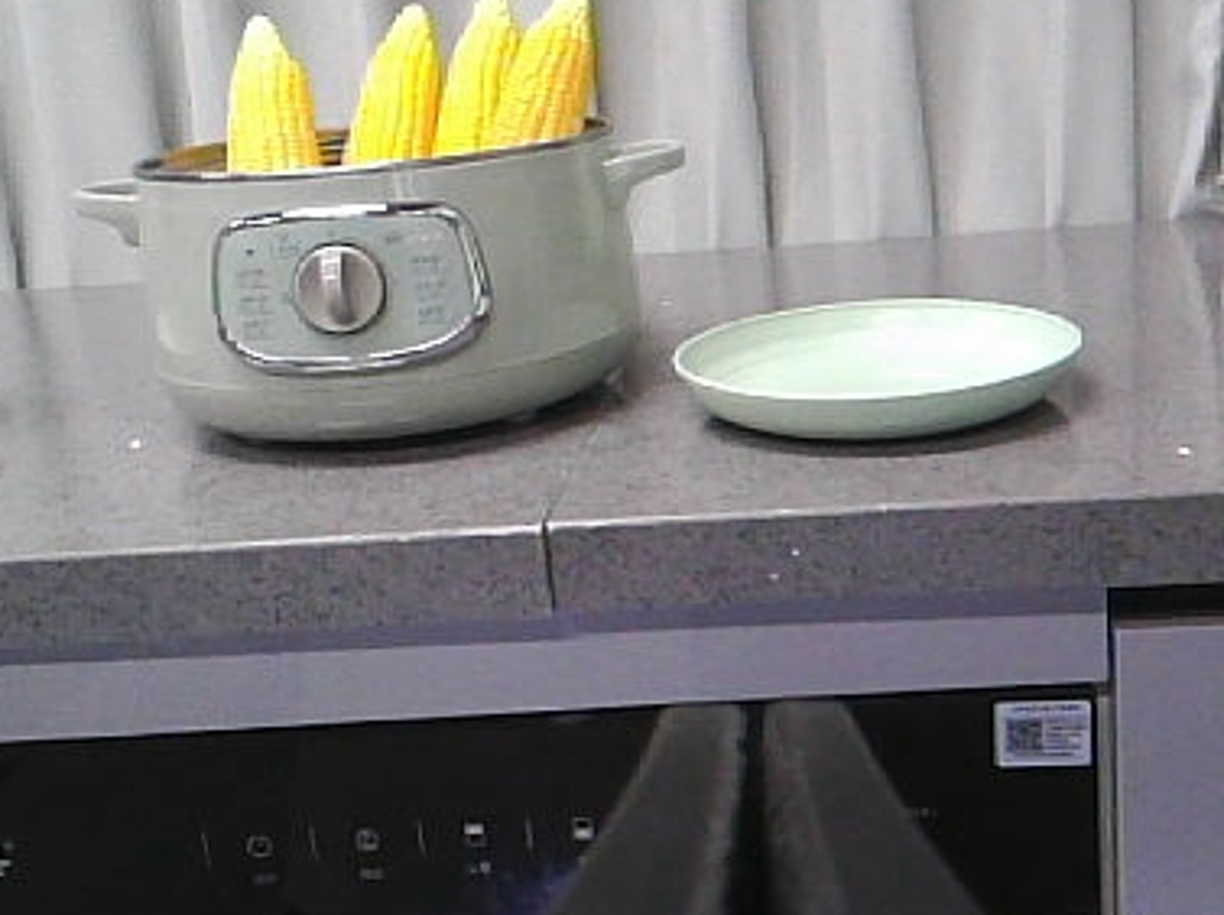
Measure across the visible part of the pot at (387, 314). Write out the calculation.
Actual size ≈ 12.2 cm
Edge pixels: (379, 163), (395, 432)
Size in the image = √((395 - 379)² + (432 - 163)²) = 269 px
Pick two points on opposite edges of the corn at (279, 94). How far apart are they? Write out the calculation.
Actual size ≈ 4.1 cm
Edge pixels: (228, 94), (310, 94)
Size in the image = 310 - 228 = 82 px
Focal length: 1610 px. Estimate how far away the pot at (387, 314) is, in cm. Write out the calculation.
Distance = focal length × actual size / size in the image = 1610 × 12.2 / 269 = 73.0 cm
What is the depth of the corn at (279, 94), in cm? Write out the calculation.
Distance = focal length × actual size / size in the image = 1610 × 4.1 / 82 = 80.5 cm
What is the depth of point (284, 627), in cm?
66.3
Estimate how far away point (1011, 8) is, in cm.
121.1
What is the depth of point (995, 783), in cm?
68.4
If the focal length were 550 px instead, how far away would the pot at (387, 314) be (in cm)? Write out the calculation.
Distance = focal length × actual size / size in the image = 550 × 12.2 / 269 = 24.9 cm
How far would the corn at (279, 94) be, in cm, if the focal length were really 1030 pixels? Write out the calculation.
Distance = focal length × actual size / size in the image = 1030 × 4.1 / 82 = 51.5 cm
